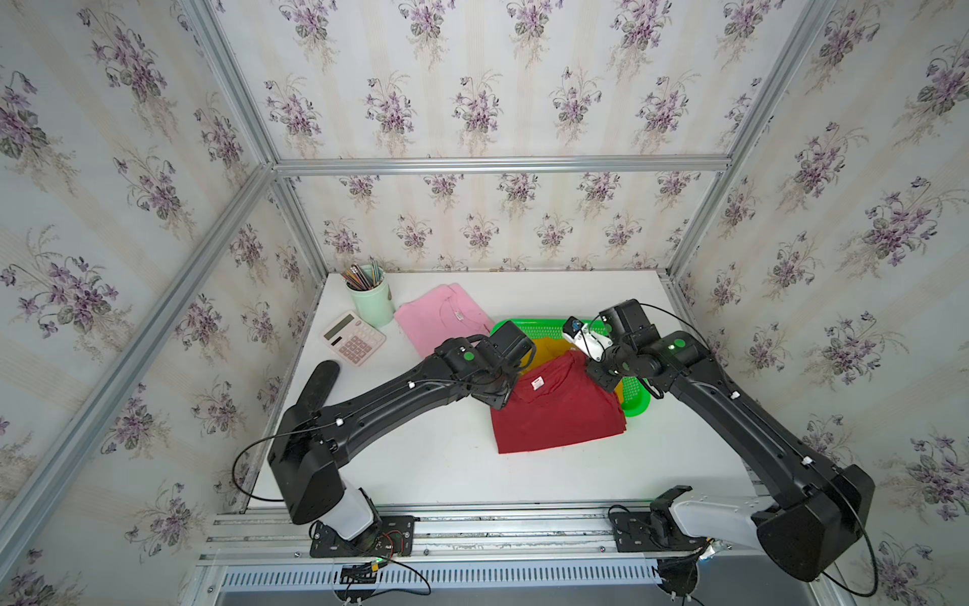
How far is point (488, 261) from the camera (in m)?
1.25
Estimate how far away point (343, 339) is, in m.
1.04
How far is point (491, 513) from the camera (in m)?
0.78
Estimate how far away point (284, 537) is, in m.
0.76
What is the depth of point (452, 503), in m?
0.81
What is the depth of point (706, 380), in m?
0.49
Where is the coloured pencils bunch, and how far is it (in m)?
(356, 278), 1.025 m
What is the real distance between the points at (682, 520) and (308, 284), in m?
1.16
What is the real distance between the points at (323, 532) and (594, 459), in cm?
59.6
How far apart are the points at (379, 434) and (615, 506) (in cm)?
55.5
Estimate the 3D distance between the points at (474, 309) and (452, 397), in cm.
62.6
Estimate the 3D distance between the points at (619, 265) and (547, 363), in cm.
64.1
